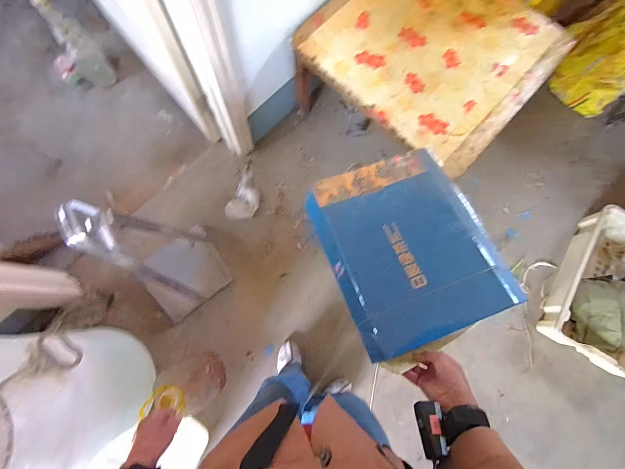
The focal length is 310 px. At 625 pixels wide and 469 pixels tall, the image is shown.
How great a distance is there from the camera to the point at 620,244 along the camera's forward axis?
1.30m

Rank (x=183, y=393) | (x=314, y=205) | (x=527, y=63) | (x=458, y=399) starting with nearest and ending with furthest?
(x=458, y=399) < (x=314, y=205) < (x=183, y=393) < (x=527, y=63)

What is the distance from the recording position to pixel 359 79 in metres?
0.97

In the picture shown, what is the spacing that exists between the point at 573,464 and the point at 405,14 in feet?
5.86

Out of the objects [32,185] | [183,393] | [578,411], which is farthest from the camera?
[32,185]

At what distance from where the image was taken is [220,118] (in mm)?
1149

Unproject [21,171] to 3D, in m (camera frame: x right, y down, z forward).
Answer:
(-1.251, -0.268, 1.383)

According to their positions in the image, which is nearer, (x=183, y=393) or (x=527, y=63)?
(x=183, y=393)

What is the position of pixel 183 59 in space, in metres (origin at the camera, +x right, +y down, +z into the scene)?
(-0.375, -0.511, 0.939)

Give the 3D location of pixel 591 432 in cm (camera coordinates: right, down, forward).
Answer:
(110.7, 78.6, 120.6)

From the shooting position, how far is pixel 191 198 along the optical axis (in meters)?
1.35

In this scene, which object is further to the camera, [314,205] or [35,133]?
[35,133]

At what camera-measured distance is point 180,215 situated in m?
1.33

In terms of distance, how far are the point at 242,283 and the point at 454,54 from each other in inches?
42.84

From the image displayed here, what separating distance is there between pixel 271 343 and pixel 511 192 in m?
1.22

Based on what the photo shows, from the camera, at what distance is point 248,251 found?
125.2 centimetres

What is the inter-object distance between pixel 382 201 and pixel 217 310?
2.754 ft

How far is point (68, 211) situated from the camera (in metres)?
0.59

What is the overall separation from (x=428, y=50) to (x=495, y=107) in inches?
11.31

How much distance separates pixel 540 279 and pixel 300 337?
1032 millimetres

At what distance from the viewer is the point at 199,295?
1.19 metres

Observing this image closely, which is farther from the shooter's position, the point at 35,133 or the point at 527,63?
the point at 35,133

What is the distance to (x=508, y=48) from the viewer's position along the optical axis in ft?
3.47
